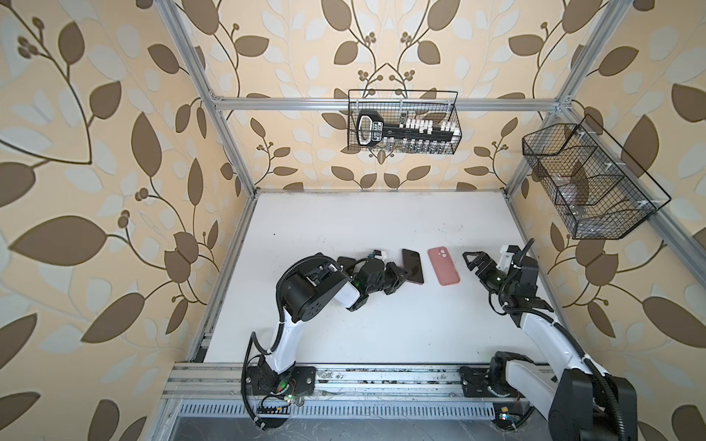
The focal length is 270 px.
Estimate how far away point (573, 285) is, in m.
0.871
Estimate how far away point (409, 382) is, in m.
0.763
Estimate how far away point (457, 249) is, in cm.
103.2
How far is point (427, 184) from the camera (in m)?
1.242
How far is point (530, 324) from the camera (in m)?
0.571
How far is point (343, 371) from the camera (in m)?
0.778
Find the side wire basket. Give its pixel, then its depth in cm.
(565, 158), 87.8 cm
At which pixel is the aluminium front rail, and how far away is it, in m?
(186, 384), 0.760 m
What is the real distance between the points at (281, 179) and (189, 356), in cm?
73.4
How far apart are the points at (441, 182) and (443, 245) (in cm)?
32.8
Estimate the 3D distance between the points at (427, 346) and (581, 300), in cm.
51.6
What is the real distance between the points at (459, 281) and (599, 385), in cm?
51.8
